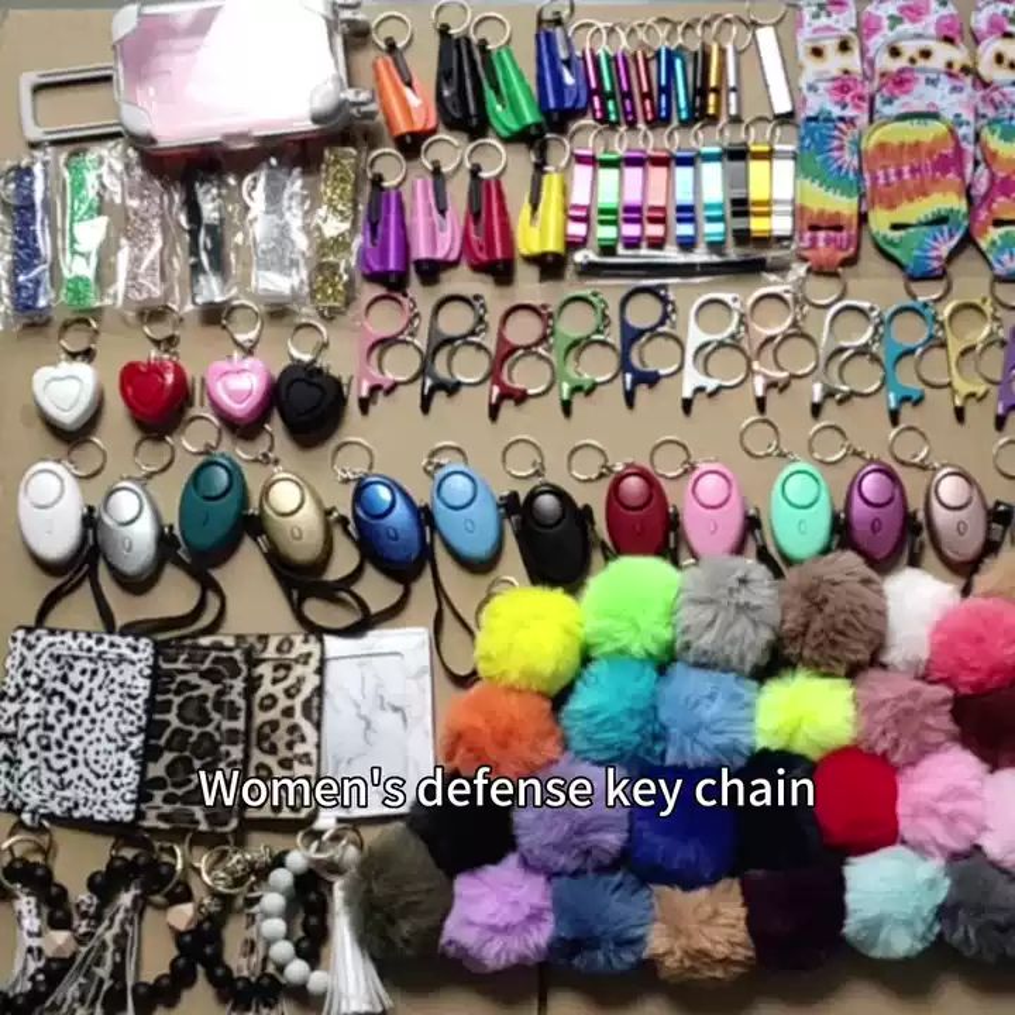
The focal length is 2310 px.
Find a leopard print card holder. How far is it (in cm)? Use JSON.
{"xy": [195, 733], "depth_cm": 136.6}
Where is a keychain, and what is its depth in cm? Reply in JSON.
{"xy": [212, 496], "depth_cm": 139.7}
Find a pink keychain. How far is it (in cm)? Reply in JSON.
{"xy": [434, 214], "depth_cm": 144.9}
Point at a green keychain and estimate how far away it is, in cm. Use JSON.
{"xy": [82, 229], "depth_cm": 146.9}
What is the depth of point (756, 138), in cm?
146.4
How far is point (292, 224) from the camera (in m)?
1.46
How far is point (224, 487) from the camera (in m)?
1.40
